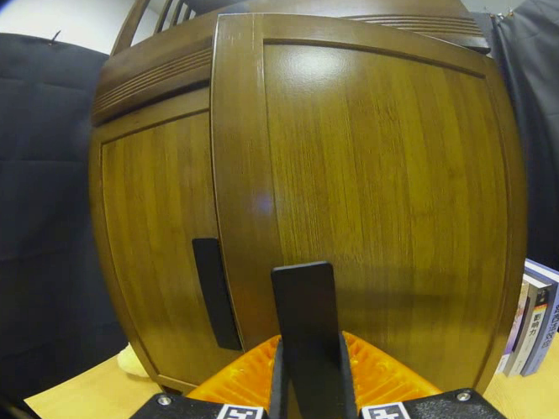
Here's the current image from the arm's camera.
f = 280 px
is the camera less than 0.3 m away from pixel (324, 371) yes
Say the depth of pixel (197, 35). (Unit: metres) 0.287
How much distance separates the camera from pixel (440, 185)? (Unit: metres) 0.175
